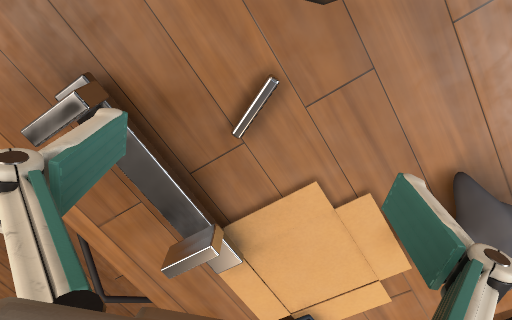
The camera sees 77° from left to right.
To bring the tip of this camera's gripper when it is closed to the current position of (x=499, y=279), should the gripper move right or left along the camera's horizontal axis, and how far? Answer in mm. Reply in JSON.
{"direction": "right", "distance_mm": 82}

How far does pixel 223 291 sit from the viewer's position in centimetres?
60.5

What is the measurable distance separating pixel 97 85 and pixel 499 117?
52.1cm

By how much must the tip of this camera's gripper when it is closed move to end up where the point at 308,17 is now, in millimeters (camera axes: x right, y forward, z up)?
(60, 215, 174)

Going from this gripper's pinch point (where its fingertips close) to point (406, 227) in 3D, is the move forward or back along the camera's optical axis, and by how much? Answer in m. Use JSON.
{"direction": "back", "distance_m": 0.019}

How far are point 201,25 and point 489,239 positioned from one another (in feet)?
1.590

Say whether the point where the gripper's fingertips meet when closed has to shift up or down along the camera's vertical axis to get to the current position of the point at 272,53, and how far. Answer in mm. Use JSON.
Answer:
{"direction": "up", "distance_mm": 137}

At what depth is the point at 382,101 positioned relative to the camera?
430 mm

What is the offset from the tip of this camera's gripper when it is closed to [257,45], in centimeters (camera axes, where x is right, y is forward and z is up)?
(-0.1, 23.1, 14.6)

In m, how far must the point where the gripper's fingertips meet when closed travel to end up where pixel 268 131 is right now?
0.287

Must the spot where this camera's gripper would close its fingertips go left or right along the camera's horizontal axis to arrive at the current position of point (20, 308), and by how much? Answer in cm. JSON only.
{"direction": "left", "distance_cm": 3.7}

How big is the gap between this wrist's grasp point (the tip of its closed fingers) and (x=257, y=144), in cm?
29.4

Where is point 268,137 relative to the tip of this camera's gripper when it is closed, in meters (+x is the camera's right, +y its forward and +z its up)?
(0.015, 0.287, 0.034)

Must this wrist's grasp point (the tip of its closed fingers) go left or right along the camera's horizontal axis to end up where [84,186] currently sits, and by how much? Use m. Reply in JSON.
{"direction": "left", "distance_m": 0.074}

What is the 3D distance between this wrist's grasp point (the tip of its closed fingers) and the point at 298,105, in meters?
0.280

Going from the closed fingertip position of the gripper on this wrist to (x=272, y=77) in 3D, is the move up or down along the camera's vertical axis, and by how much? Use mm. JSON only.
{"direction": "up", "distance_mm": 106}

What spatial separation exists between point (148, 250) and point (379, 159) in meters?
0.416

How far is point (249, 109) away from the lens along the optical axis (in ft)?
1.391

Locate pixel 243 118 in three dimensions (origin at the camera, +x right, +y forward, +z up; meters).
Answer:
(-0.017, 0.430, 0.056)

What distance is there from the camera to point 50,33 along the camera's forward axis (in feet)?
1.332
